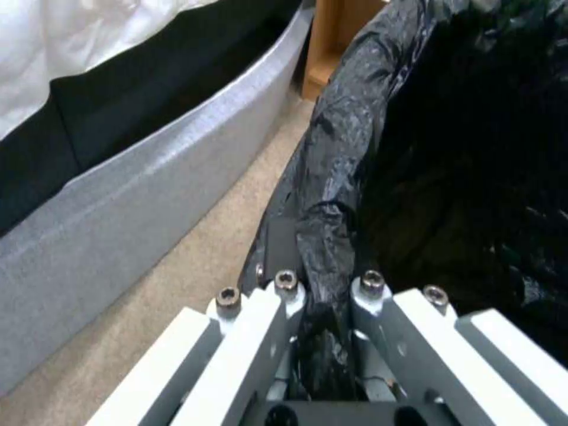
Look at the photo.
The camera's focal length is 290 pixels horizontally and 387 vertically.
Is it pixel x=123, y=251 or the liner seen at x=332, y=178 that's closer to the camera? The liner seen at x=332, y=178.
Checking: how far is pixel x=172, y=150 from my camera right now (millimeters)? 447 millimeters.
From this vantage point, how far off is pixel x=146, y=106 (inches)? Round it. 16 inches.
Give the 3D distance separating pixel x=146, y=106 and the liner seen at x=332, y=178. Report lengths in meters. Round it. 0.38 meters.
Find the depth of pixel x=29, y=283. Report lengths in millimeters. 339 millimeters.
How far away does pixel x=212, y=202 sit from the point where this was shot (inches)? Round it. 24 inches.
